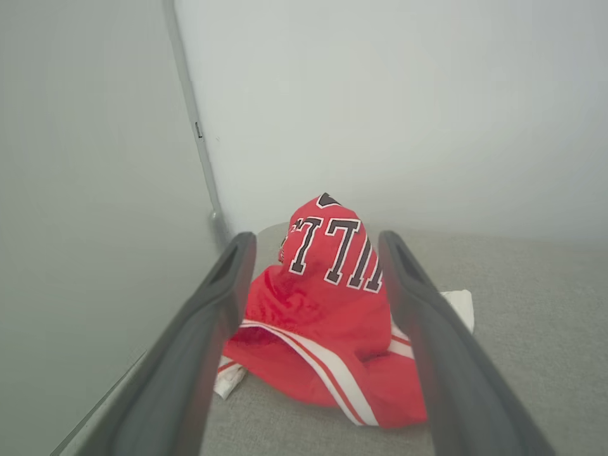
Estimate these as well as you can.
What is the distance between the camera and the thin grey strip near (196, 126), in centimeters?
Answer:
71.6 centimeters
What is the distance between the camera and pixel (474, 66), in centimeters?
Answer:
48.3 centimeters
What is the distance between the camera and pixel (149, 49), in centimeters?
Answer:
57.6 centimeters
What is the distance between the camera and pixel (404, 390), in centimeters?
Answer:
20.1 centimeters
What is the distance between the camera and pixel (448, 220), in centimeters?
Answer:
62.4 centimeters
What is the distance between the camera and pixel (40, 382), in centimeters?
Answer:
47.2 centimeters
